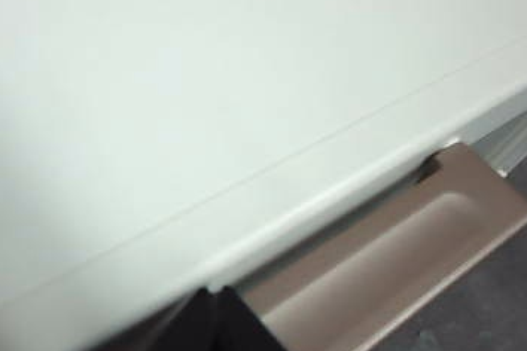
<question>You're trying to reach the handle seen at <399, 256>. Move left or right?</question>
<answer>right</answer>
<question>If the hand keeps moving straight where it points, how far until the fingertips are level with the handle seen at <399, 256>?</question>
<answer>about 2.7 centimetres</answer>
